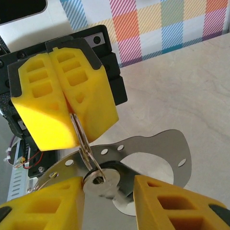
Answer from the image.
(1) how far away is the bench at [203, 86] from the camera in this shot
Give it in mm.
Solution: ~540 millimeters
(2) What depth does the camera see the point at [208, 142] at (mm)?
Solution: ~408 millimeters
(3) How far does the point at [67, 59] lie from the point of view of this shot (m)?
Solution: ~0.112 meters
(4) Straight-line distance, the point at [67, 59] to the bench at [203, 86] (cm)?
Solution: ~51.3 centimeters
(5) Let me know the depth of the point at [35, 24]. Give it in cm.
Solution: ~13.4 centimeters
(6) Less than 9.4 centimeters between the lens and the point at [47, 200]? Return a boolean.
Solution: true
